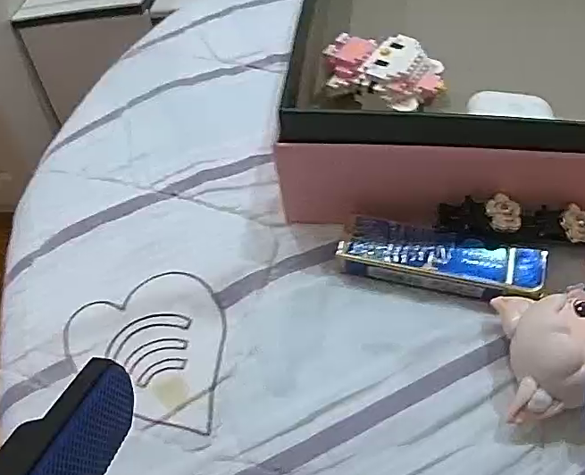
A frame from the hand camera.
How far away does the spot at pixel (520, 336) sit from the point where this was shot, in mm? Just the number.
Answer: 167
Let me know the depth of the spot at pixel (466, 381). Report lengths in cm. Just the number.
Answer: 18.0
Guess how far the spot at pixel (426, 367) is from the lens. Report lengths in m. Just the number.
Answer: 0.184
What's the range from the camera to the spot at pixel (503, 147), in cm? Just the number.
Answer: 18.3
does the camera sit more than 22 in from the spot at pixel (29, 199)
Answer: no
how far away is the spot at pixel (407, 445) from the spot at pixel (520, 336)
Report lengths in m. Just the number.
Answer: 0.051
